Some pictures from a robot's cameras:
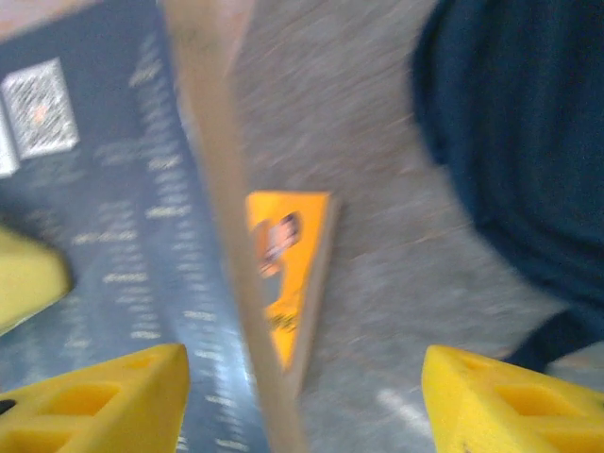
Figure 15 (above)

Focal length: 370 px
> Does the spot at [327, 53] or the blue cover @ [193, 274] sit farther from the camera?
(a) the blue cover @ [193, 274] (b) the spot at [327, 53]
(b)
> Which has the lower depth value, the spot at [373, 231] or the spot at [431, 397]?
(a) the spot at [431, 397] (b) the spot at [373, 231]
(a)
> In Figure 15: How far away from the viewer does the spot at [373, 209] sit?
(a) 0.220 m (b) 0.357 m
(b)
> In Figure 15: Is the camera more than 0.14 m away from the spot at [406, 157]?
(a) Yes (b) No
(a)
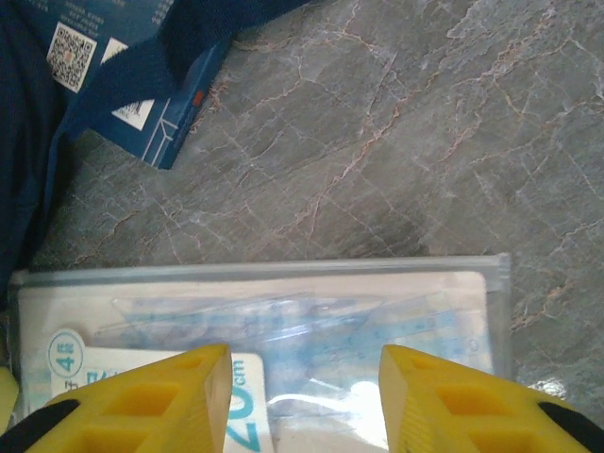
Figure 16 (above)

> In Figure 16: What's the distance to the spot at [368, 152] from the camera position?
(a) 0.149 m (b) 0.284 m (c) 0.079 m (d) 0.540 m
(a)
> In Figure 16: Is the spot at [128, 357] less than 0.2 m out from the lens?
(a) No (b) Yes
(b)
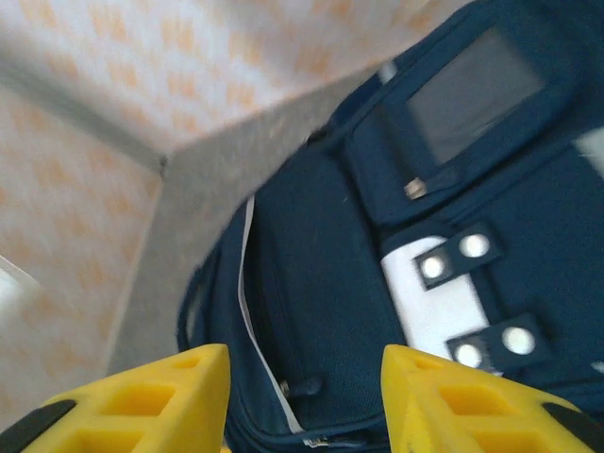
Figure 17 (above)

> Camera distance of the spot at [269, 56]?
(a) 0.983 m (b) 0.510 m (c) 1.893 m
(b)
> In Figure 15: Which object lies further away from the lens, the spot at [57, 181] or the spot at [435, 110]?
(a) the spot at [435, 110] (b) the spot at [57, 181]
(a)
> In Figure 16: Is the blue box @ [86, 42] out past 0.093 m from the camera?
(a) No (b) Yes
(b)
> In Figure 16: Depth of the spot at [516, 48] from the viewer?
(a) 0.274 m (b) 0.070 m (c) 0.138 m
(c)
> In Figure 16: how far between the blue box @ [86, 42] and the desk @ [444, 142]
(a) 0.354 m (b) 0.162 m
(b)
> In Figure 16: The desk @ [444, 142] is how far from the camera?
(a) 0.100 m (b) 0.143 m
(b)
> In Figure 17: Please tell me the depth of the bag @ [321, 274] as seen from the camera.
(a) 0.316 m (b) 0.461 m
(a)
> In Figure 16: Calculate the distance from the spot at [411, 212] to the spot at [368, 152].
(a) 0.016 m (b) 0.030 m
(b)
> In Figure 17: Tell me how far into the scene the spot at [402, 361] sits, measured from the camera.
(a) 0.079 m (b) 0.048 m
(a)
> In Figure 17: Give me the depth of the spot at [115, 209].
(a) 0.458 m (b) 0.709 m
(b)
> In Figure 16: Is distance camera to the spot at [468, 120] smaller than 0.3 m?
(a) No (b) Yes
(b)
